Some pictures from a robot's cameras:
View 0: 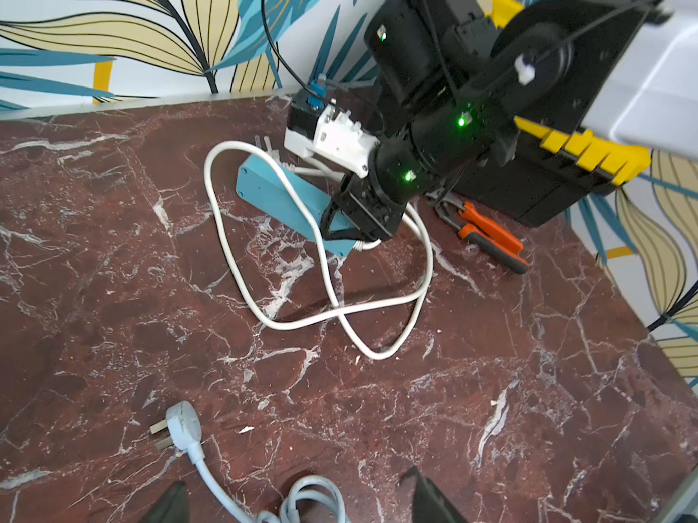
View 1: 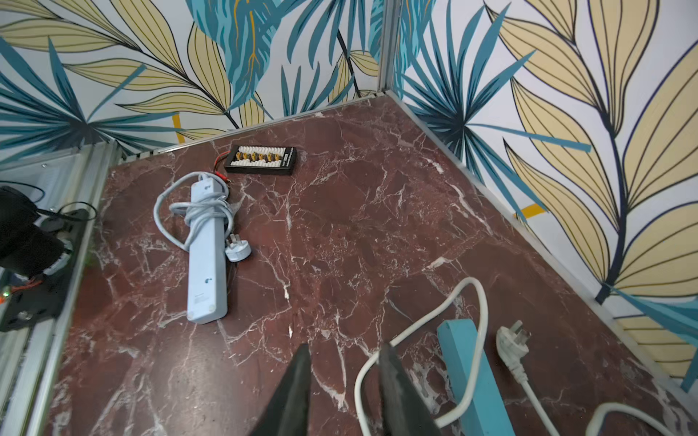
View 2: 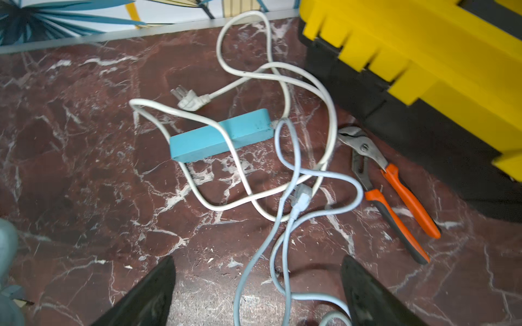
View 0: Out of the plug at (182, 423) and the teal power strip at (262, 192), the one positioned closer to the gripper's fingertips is the plug.
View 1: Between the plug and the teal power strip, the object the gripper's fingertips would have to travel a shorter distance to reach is the teal power strip.
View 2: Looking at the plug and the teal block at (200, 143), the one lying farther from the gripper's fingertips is the plug.
